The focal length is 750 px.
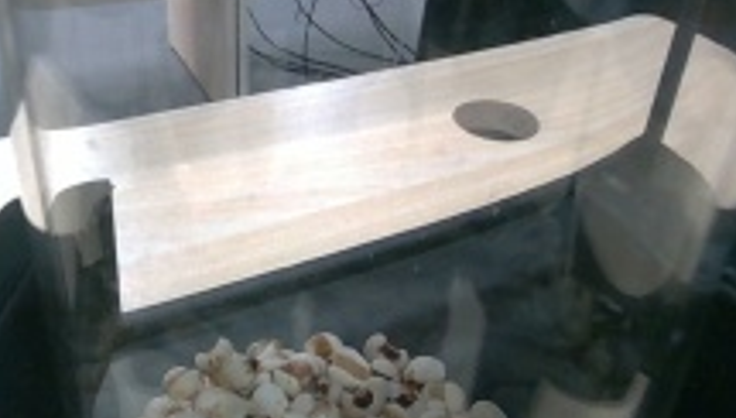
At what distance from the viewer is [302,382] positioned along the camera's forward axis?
62mm

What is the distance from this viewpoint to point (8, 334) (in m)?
0.067

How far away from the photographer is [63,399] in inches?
3.00

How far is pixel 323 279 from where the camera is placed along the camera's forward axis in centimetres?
5.9

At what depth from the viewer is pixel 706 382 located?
0.083 m

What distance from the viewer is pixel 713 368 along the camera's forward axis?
0.082 meters
